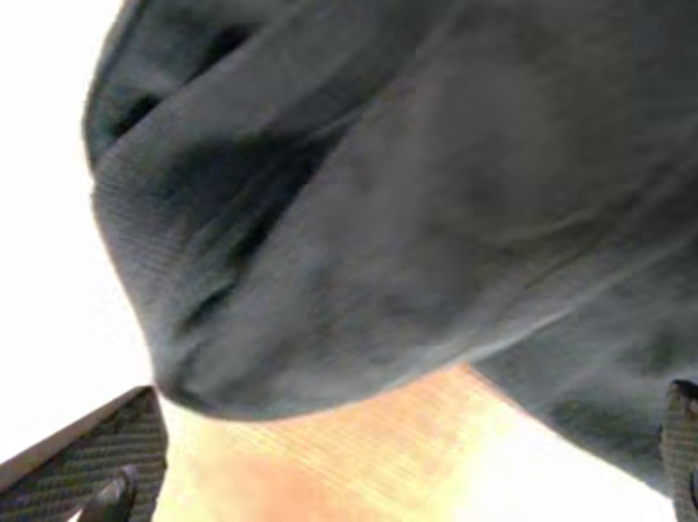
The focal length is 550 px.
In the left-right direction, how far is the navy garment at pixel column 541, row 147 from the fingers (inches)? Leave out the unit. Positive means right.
0.9
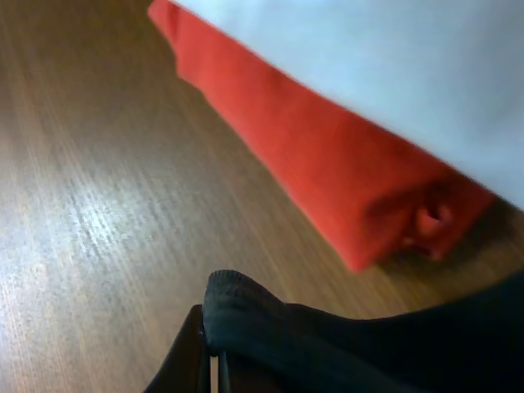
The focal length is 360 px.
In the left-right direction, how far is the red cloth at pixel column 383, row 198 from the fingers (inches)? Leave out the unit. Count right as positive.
2.3
